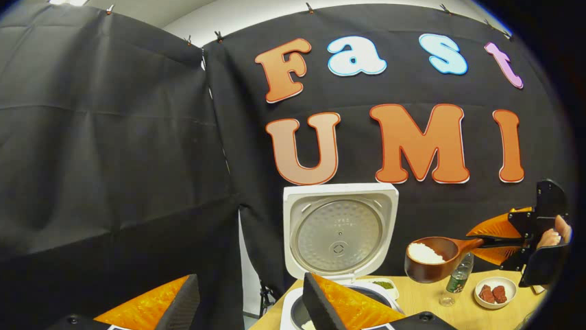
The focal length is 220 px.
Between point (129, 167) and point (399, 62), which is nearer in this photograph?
point (129, 167)

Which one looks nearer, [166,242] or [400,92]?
[166,242]

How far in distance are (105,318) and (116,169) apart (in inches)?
23.44

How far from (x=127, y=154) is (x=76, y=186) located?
20.8cm

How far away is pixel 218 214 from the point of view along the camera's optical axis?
0.913 metres

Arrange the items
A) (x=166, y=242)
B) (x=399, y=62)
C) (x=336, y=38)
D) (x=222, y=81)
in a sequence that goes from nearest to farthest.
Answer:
(x=166, y=242), (x=399, y=62), (x=336, y=38), (x=222, y=81)

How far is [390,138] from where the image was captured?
2.346 feet

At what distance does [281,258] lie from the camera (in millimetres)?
1046

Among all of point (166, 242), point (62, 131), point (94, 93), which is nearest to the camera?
point (62, 131)

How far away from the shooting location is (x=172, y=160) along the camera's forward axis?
71.3cm

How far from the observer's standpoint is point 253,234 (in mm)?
1067

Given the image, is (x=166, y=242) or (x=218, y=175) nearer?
(x=166, y=242)

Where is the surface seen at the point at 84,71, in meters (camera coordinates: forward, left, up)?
(0.374, 0.584, 0.362)

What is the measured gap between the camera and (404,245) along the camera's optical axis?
69.4 cm

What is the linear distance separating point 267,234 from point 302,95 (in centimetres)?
77.0

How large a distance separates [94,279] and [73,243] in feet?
0.446

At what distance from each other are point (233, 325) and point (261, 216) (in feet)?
2.919

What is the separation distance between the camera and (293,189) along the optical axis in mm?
429

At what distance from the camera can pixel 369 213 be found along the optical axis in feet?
1.373

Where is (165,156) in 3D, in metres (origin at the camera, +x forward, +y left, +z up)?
(0.682, 0.446, 0.044)

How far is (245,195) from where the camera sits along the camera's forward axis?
1.058m

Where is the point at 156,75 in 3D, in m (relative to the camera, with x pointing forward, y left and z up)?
(0.718, 0.533, 0.450)

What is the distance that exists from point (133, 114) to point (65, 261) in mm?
563
